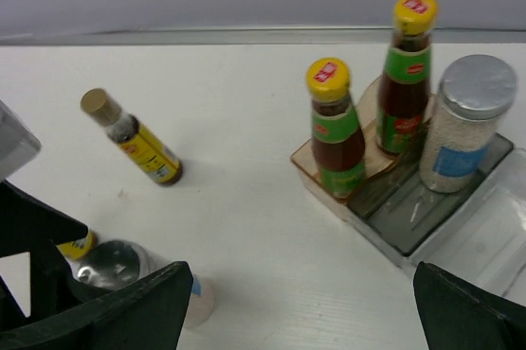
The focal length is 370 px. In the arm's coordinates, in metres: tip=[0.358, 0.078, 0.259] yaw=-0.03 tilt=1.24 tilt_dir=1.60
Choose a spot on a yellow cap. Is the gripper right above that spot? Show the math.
Yellow cap: at (415, 9)
Spot straight below the gripper: (342, 329)
Offset right in the picture: about 0.075 m
Offset up in the picture: about 0.209 m
Picture right, in the arm's axes = (cos(yaw), sin(yaw)) = (cos(-0.03), sin(-0.03)) = (1.000, -0.030)
Picture up, in the arm's axes = (-sin(yaw), cos(yaw)) = (0.030, 1.000)
Move = offset right * picture right + offset up * picture up = 0.075 * (1.000, -0.030) + 0.209 * (0.030, 1.000) = (0.081, 0.207) m
New position = tip + move = (0.358, 0.078) + (0.081, 0.207) = (0.439, 0.285) m
Distance to move = sqrt(0.081^2 + 0.207^2) = 0.222 m
Lined up (within 0.02 m)? 0.222 >= 0.02, so no
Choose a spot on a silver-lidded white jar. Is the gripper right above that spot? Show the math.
Silver-lidded white jar: at (479, 85)
Spot straight below the gripper: (342, 329)
Offset right in the picture: about 0.123 m
Offset up in the picture: about 0.168 m
Picture right, in the arm's axes = (cos(yaw), sin(yaw)) = (cos(-0.03), sin(-0.03)) = (1.000, -0.030)
Picture up, in the arm's axes = (-sin(yaw), cos(yaw)) = (0.030, 1.000)
Move = offset right * picture right + offset up * picture up = 0.123 * (1.000, -0.030) + 0.168 * (0.030, 1.000) = (0.128, 0.164) m
New position = tip + move = (0.358, 0.078) + (0.128, 0.164) = (0.486, 0.242) m
Distance to move = sqrt(0.128^2 + 0.164^2) = 0.208 m
Lined up (within 0.02 m)? 0.208 >= 0.02, so no
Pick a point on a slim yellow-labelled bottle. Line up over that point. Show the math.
Slim yellow-labelled bottle: at (154, 159)
Spot straight below the gripper: (342, 329)
Offset right in the picture: about -0.206 m
Offset up in the picture: about 0.187 m
Picture right, in the arm's axes = (cos(yaw), sin(yaw)) = (cos(-0.03), sin(-0.03)) = (1.000, -0.030)
Picture up, in the arm's axes = (-sin(yaw), cos(yaw)) = (0.030, 1.000)
Move = offset right * picture right + offset up * picture up = -0.206 * (1.000, -0.030) + 0.187 * (0.030, 1.000) = (-0.200, 0.193) m
New position = tip + move = (0.358, 0.078) + (-0.200, 0.193) = (0.158, 0.271) m
Distance to move = sqrt((-0.200)^2 + 0.193^2) = 0.278 m
Lined up before the move (within 0.02 m)? 0.278 >= 0.02, so no
